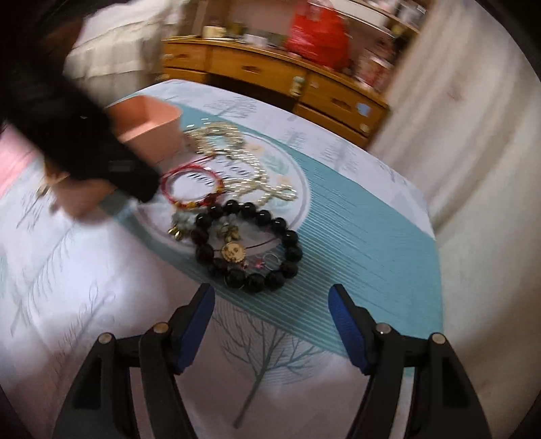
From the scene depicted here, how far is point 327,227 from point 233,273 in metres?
0.115

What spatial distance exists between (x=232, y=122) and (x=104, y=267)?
0.268 meters

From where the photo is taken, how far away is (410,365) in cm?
5.8

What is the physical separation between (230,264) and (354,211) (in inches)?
6.63

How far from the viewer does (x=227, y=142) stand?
0.834ft

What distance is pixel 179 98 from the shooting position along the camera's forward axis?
0.310 m

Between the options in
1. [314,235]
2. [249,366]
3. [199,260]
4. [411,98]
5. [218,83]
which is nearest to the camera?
[249,366]

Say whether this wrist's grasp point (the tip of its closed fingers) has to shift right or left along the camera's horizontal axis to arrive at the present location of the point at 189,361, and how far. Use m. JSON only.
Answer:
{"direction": "left", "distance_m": 0.035}

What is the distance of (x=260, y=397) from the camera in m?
0.109

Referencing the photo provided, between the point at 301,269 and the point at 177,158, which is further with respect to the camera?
the point at 177,158

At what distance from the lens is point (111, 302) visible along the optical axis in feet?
0.374

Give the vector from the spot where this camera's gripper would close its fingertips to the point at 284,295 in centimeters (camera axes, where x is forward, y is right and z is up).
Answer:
(3.0, 0.9, -1.4)

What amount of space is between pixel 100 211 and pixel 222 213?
127 mm

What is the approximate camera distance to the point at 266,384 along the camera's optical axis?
0.380 feet

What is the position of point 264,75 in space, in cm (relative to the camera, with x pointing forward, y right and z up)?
(70.3, -3.1, 67.4)

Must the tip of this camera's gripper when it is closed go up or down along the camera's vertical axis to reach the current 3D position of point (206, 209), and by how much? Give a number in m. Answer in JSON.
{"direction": "up", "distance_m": 0.058}

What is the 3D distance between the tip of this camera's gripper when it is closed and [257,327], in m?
0.037

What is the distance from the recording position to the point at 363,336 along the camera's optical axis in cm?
7.0

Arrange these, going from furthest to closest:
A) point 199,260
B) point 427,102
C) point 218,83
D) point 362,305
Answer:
point 218,83 → point 427,102 → point 362,305 → point 199,260

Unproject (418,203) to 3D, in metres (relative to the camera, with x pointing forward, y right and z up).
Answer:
(0.321, 0.280, 0.054)

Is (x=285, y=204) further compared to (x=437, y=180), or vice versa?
(x=437, y=180)

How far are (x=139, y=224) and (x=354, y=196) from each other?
0.255 meters

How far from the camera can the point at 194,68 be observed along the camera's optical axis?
74.7 centimetres

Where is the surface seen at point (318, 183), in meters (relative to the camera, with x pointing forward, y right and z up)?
(0.253, 0.059, 0.061)

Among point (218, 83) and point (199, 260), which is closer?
point (199, 260)

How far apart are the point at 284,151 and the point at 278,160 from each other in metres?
0.028

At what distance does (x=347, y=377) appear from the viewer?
0.130 meters
